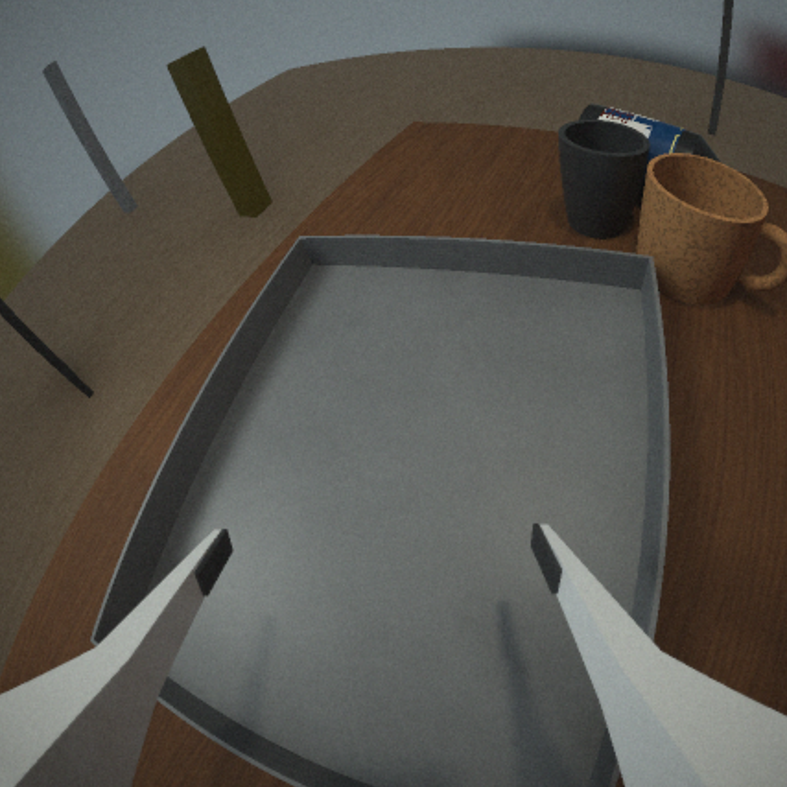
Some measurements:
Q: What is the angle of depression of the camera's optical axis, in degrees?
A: 55 deg
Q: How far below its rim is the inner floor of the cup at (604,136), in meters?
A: 0.07 m
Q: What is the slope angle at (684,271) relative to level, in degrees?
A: 86 deg
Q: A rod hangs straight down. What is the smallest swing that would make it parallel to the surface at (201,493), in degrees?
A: 90 deg
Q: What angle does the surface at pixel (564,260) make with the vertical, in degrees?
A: 0 deg
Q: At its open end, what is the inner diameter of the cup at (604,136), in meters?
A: 0.05 m
